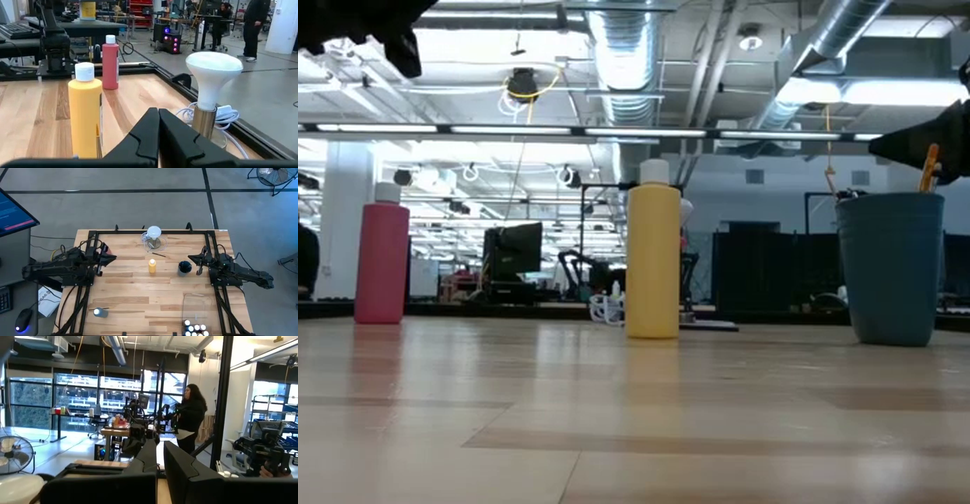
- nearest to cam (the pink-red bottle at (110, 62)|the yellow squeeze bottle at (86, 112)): The yellow squeeze bottle
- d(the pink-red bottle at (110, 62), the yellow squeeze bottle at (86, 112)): 0.33 metres
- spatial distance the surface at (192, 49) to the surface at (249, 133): 5.20 metres
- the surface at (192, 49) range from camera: 5.46 metres
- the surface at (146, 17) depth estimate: 5.51 metres
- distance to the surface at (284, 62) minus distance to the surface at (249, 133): 4.69 metres
